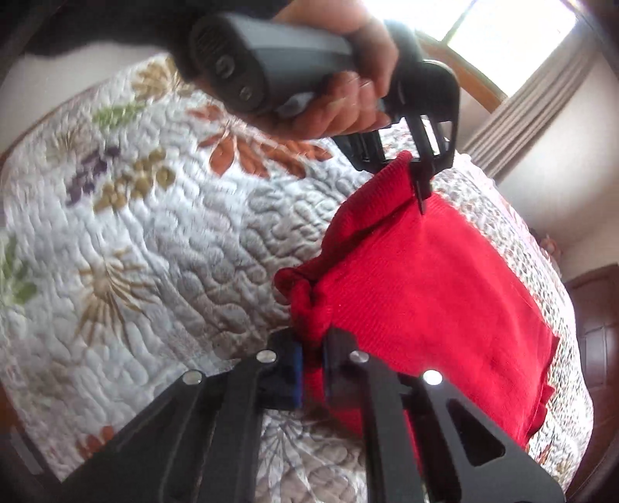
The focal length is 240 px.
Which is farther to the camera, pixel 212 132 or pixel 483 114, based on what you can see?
pixel 483 114

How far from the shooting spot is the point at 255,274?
187 mm

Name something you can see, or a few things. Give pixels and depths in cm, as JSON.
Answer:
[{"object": "red cloth", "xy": [426, 294], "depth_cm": 19.5}, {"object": "quilt", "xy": [155, 240], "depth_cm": 16.7}]

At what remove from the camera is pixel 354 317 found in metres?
0.163

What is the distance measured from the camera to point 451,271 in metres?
0.214

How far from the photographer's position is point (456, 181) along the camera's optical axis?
0.300m

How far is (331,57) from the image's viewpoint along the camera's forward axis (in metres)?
0.071

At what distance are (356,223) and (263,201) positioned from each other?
9.2cm

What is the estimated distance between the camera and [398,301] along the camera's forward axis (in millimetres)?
181

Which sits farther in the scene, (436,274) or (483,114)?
(483,114)

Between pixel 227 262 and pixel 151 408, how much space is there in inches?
5.57

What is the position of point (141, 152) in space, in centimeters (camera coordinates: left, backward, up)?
(17.7, -18.4, 10.6)

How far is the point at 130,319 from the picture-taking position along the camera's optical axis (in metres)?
0.136

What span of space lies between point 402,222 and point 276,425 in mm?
200

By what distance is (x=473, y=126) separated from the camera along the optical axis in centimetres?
115.1

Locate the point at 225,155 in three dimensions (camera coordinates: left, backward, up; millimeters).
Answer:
(89, -220, 102)

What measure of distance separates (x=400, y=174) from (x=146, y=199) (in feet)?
0.720

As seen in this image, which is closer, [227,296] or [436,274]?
[227,296]
